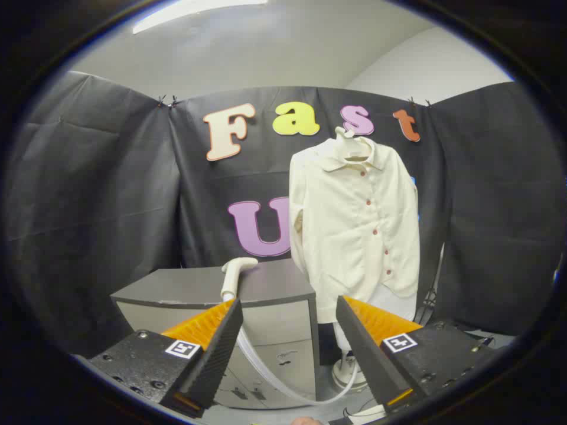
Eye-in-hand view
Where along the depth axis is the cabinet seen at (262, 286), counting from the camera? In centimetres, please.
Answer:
42.5 centimeters.
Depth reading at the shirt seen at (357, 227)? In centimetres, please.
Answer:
52.5 centimeters.
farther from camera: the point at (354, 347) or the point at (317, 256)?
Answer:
The point at (317, 256).
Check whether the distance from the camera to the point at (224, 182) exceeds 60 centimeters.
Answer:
Yes.
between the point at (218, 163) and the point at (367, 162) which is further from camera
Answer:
The point at (218, 163).
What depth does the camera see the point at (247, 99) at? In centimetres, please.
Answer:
82.9 centimeters.
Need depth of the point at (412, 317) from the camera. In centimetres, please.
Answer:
50.1 centimeters.
